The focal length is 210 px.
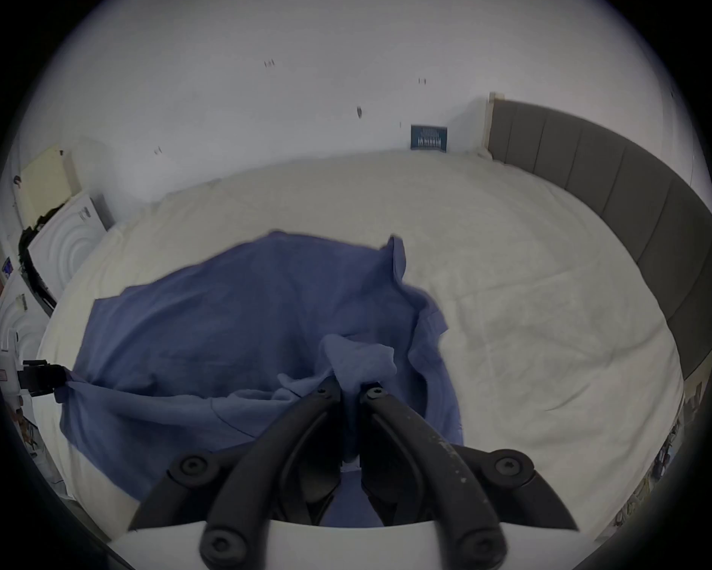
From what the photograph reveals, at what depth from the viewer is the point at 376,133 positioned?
2.512 feet

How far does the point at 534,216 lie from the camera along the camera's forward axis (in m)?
0.329

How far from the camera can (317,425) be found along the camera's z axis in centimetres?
6.7

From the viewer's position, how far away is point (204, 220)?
15.99 inches

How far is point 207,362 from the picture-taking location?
0.168 m

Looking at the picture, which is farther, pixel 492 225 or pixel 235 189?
pixel 235 189

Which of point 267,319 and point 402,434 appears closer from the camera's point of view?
point 402,434

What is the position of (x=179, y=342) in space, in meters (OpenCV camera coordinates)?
(-0.196, 0.064, 0.180)

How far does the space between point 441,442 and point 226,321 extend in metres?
0.222

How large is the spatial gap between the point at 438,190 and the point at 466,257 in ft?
0.753

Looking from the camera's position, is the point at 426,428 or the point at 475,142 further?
the point at 475,142

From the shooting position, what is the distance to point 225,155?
72.7cm

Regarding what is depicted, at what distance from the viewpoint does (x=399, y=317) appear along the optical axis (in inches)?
7.50

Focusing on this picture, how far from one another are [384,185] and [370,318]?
0.358 meters

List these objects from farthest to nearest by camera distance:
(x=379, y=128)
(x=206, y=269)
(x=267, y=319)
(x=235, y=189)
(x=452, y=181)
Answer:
1. (x=379, y=128)
2. (x=235, y=189)
3. (x=452, y=181)
4. (x=206, y=269)
5. (x=267, y=319)

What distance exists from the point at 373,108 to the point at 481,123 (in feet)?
1.712

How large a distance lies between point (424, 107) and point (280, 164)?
66.0 cm

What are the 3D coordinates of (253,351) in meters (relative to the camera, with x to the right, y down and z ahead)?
(-0.094, 0.061, 0.178)

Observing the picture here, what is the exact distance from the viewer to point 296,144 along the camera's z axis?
0.759 metres

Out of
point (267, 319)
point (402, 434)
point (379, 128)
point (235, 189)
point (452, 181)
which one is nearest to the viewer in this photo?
point (402, 434)

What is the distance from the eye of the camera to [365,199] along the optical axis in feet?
1.284

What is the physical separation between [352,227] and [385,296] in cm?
15.6

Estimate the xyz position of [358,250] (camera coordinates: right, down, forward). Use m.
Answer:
(0.003, -0.038, 0.232)
